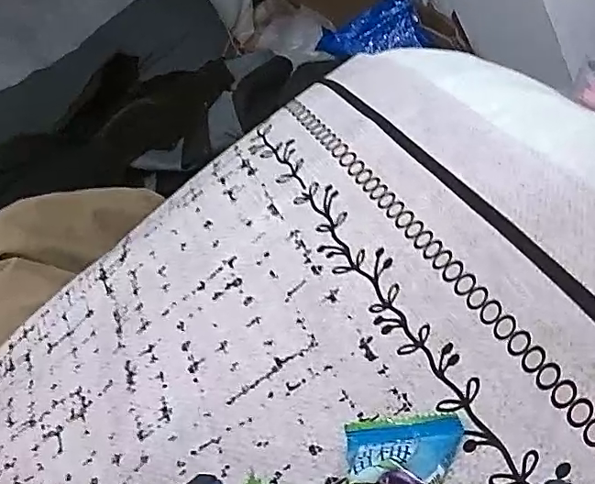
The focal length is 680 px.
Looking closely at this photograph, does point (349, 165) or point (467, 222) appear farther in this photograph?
point (349, 165)

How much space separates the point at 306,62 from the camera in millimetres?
1584

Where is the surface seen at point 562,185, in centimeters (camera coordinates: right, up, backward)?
(11.9, 2.7, -29.3)

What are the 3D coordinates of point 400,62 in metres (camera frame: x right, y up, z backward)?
(0.068, 0.124, -0.457)

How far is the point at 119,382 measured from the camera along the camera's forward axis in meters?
0.395

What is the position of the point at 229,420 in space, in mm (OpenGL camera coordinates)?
(-33, -84, -317)

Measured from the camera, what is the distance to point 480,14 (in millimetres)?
897

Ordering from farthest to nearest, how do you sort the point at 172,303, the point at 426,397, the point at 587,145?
the point at 172,303
the point at 587,145
the point at 426,397

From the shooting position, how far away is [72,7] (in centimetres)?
178.1

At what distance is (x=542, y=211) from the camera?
28.8 centimetres

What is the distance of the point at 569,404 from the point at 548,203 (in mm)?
100

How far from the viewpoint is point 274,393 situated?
316mm

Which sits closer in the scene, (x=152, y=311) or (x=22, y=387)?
(x=152, y=311)

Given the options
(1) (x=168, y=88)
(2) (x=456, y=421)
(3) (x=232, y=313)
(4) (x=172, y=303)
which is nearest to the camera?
(2) (x=456, y=421)

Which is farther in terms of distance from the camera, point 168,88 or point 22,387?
point 168,88

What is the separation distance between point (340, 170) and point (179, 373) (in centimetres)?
14.9

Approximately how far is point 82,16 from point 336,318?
5.719 feet

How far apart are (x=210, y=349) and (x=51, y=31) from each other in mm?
1695

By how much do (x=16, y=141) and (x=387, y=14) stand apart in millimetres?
1086

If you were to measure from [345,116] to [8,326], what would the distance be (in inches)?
18.33

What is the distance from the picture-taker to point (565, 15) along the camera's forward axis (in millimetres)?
755

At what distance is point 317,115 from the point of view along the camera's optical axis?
0.463m

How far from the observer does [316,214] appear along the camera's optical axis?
39.1cm
